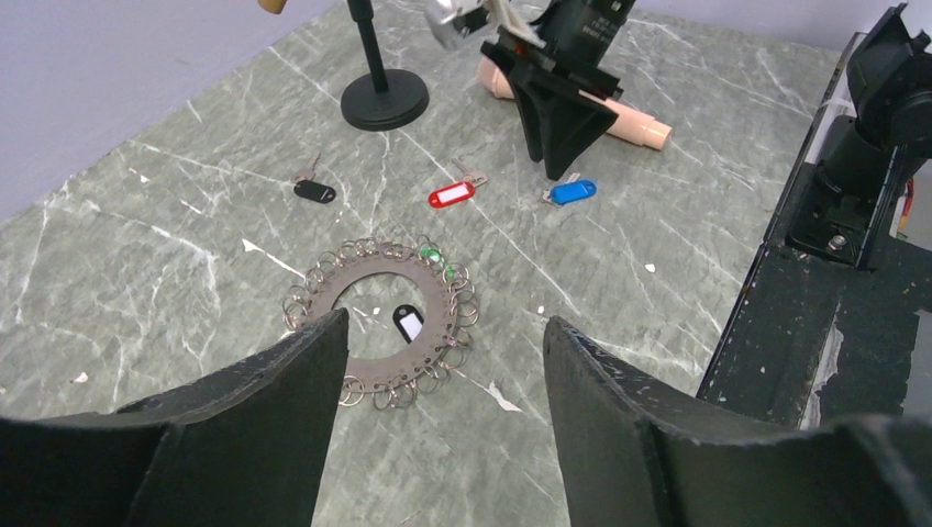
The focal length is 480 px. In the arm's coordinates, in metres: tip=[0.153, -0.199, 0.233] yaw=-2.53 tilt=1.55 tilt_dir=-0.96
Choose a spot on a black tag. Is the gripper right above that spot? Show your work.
Black tag: at (312, 191)
Where the gripper would land: (483, 490)
Offset right in the image ≈ -0.179 m
Offset up in the image ≈ 0.299 m
Image right, in the arm's axes = (cos(yaw), sin(yaw)) = (cos(-2.53), sin(-2.53)) = (-0.819, -0.574)
Image up, in the arm's axes = (-sin(yaw), cos(yaw)) = (0.574, -0.819)
Move = offset right × image right + offset up × image up = -0.179 × (-0.819, -0.574) + 0.299 × (0.574, -0.819) = (0.318, -0.142) m
New position = tip + move = (0.153, -0.199) + (0.318, -0.142) = (0.471, -0.341) m
Distance to move = √(0.318² + (-0.142)²) = 0.348 m
Lined up (within 0.02 m)? 0.348 ≥ 0.02, so no
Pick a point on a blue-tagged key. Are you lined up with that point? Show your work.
Blue-tagged key: at (567, 192)
Where the gripper would land: (483, 490)
Offset right in the image ≈ 0.089 m
Offset up in the image ≈ 0.272 m
Image right, in the arm's axes = (cos(yaw), sin(yaw)) = (cos(-2.53), sin(-2.53)) = (-0.819, -0.574)
Image up, in the arm's axes = (-sin(yaw), cos(yaw)) = (0.574, -0.819)
Move = offset right × image right + offset up × image up = 0.089 × (-0.819, -0.574) + 0.272 × (0.574, -0.819) = (0.083, -0.274) m
New position = tip + move = (0.153, -0.199) + (0.083, -0.274) = (0.236, -0.473) m
Distance to move = √(0.083² + (-0.274)²) = 0.286 m
Lined up (within 0.02 m)? 0.286 ≥ 0.02, so no
